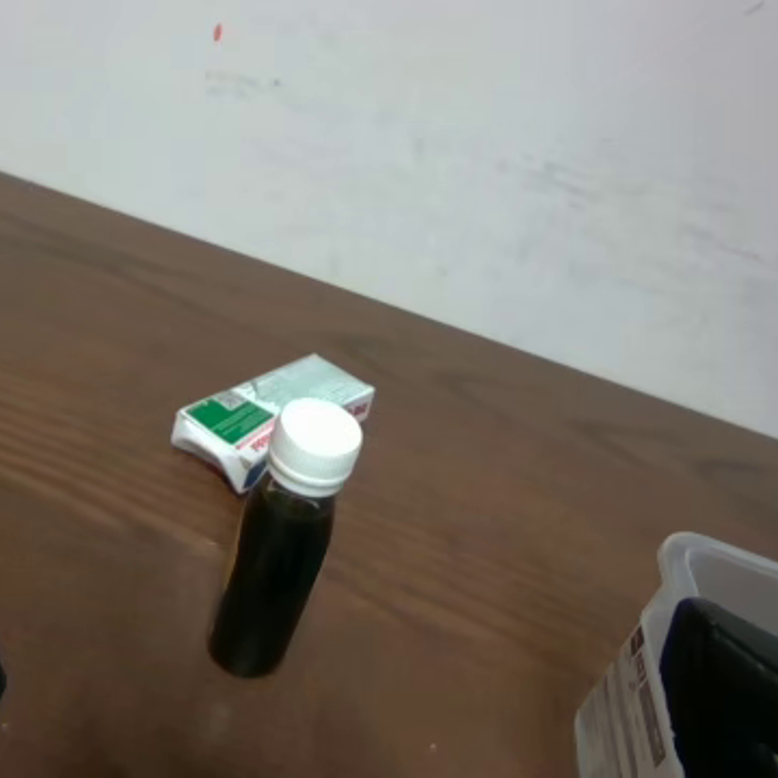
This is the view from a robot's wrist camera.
What's the distance from my viewpoint to the dark bottle @ [316, 439]?
Answer: Approx. 0.231 m
Determine the physical width of the dark bottle @ [316, 439].
Answer: Approx. 0.031 m
